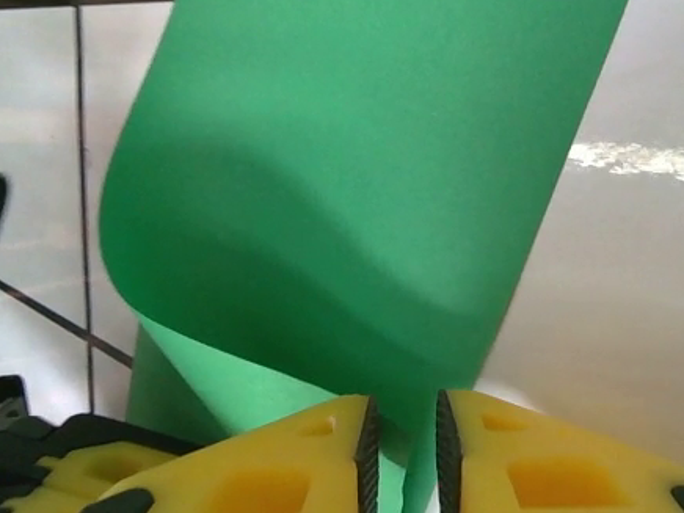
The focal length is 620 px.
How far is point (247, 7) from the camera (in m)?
0.127
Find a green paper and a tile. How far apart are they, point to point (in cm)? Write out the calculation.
Green paper: pixel (349, 135), depth ~ 11.4 cm
Tile: pixel (13, 55), depth ~ 19.9 cm
Difference in the image plane ~ 12.0 cm
Depth difference = 19.9 - 11.4 = 8.5 cm
Distance = sqrt(difference in the image plane**2 + depth difference**2) = sqrt(12.0**2 + 8.5**2) = 14.7 cm
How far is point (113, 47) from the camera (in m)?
0.162
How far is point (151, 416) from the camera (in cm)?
17.0
